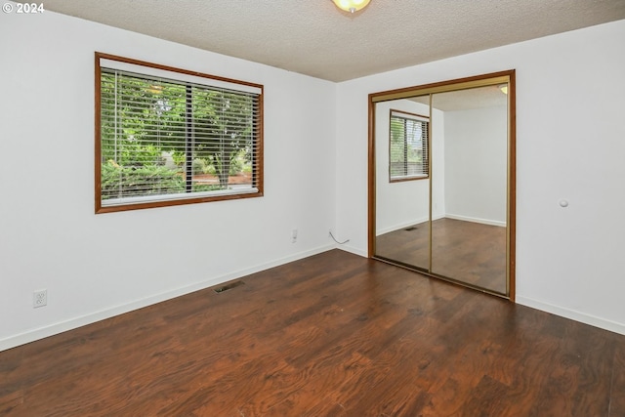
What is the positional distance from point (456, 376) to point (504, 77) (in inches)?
104

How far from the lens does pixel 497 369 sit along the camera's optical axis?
7.00 feet

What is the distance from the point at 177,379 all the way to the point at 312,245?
9.00 ft

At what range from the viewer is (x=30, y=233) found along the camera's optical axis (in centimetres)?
244

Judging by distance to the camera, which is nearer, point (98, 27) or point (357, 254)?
point (98, 27)

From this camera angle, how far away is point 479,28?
269 cm

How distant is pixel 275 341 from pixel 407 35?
2.72m

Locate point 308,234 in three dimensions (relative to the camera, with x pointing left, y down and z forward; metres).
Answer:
(0.06, 0.36, 4.54)

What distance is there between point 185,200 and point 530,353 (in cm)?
312

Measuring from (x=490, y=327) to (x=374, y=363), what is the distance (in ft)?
3.68

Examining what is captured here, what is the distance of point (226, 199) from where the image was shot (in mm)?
3592

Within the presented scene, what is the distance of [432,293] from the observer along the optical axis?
11.0 feet

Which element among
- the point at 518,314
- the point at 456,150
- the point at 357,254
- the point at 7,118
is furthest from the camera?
the point at 357,254

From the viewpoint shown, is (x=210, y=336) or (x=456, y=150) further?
(x=456, y=150)

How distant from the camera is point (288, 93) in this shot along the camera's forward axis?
13.5 feet

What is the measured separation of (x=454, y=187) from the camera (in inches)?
147

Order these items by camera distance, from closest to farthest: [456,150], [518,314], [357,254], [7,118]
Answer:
1. [7,118]
2. [518,314]
3. [456,150]
4. [357,254]

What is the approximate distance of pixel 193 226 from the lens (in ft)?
11.0

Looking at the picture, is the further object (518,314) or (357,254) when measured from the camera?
(357,254)

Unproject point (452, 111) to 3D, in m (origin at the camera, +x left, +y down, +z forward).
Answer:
(-1.54, -1.06, 3.65)

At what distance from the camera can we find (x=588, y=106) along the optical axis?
105 inches

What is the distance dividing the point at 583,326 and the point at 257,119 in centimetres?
364

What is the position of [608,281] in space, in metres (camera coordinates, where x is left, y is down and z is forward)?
(-2.36, 0.58, 2.64)
